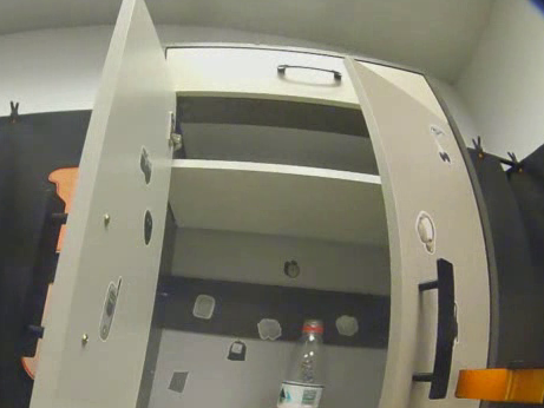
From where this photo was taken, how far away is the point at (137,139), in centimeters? 34.3 cm.
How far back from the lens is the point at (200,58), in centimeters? 65.3 cm or so.
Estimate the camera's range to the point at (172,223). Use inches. The camera is 27.2 in from the point at (172,223).
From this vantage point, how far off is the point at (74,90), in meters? Looks like 1.584 m.
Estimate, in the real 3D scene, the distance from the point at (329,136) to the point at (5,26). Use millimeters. Best guess: 2156 mm.
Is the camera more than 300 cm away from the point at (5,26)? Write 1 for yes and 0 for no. 0
